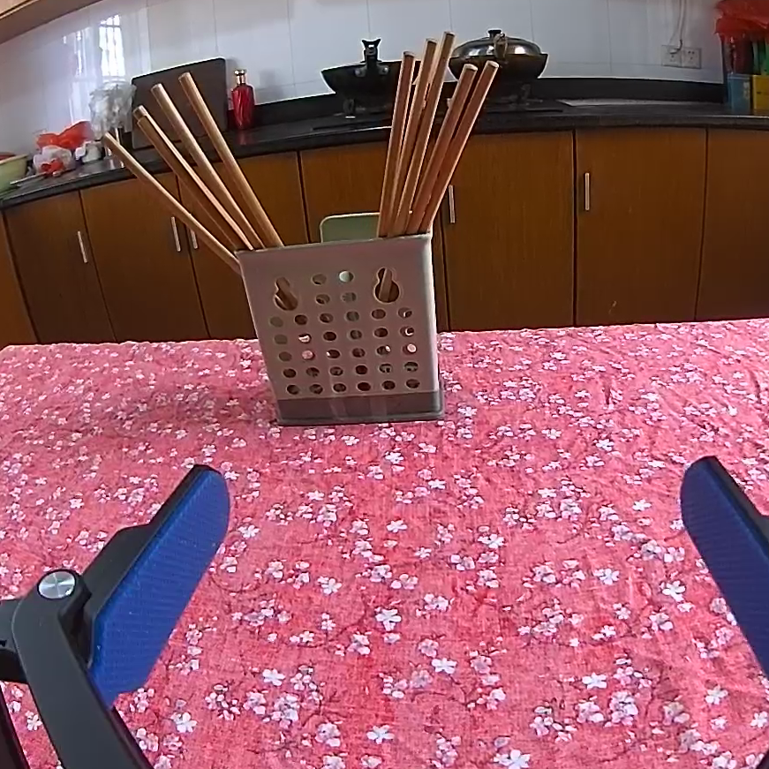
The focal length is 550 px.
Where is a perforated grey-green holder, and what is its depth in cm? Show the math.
Location: (347, 315)
Opposite edges: (258, 338), (435, 325)
Apparent size = √((435 − 258)² + (338 − 325)²) = 177 px
Real size ≈ 13.1 cm
Depth = focal length × real size / apparent size = 550 × 13.1 / 177 = 40.7 cm
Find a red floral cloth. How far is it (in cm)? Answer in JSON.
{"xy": [459, 646], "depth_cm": 23.0}
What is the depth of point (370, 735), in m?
0.18
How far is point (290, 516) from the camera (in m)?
0.32
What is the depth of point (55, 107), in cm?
184.2
